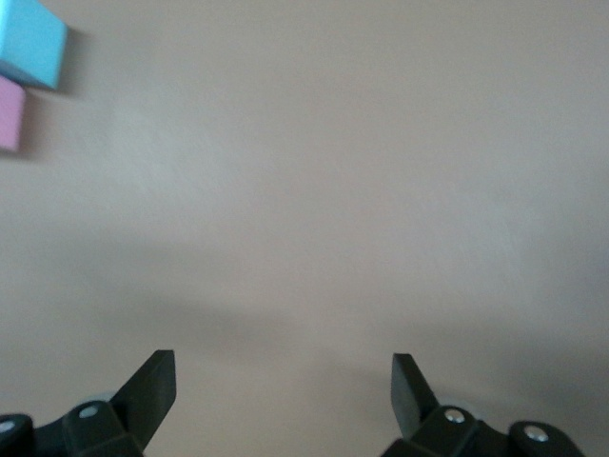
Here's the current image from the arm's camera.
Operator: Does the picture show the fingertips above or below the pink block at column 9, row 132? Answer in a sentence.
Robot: In the picture, the fingertips are below the pink block at column 9, row 132.
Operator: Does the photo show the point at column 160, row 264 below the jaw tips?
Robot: No.
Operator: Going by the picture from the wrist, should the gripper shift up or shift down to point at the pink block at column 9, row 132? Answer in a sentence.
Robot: Go up to aim at the pink block at column 9, row 132.
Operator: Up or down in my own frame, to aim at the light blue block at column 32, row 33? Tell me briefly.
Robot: Move the hand up.
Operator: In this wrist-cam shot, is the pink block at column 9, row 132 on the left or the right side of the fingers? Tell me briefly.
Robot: left
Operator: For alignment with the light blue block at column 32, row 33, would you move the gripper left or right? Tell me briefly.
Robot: Confirmed: left.
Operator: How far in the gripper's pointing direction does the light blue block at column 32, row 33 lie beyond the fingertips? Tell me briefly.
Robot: Looks like 17.0 cm.
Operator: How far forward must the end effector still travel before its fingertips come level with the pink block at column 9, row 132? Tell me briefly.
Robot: 18.4 cm from the fingertips.
